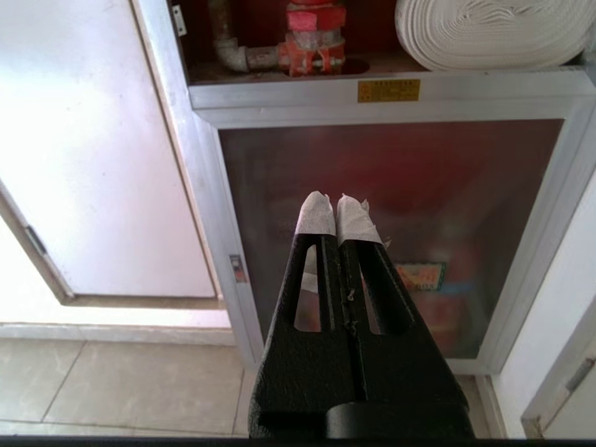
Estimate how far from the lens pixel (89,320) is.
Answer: 1399 millimetres
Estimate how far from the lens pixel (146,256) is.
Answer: 1211 millimetres
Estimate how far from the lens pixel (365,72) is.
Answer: 632 millimetres
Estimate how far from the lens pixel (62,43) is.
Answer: 834 millimetres
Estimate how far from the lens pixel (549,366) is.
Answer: 801 millimetres
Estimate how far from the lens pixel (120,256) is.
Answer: 1221 millimetres
